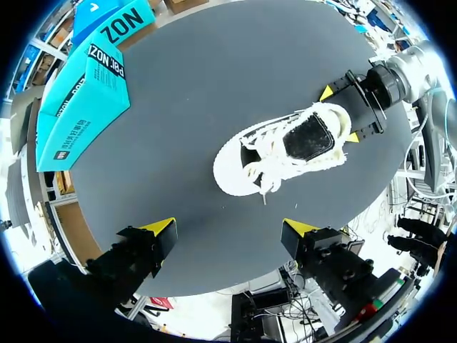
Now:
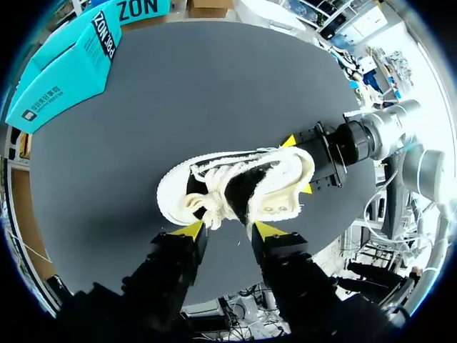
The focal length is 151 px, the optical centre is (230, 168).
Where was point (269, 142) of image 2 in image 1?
[302, 104]
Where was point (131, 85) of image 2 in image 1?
[155, 89]
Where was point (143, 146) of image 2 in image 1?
[187, 138]
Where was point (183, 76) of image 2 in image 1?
[201, 66]
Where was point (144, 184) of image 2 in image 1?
[197, 172]
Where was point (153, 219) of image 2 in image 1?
[213, 200]
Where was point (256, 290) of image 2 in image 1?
hidden
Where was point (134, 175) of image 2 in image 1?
[186, 166]
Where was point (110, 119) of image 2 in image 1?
[146, 125]
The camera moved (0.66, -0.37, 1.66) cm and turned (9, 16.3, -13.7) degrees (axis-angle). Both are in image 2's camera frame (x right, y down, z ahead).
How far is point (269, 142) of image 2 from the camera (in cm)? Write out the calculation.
In image 1: (302, 104)
Lens distortion: too large to triangulate
Depth ≈ 27.9 cm
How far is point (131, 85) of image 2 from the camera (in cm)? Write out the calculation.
In image 1: (155, 89)
Lens distortion: too large to triangulate
Depth ≈ 21.9 cm
